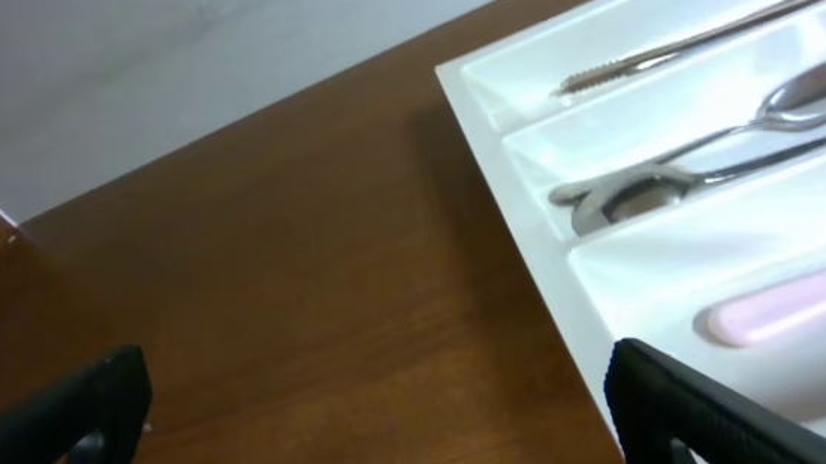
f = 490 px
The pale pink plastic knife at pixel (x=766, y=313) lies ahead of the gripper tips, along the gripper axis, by 0.099 metres.
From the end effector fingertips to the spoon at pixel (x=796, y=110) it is 0.318 metres.
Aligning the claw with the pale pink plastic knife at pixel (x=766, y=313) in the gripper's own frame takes 0.173 metres to the right and 0.069 metres down.
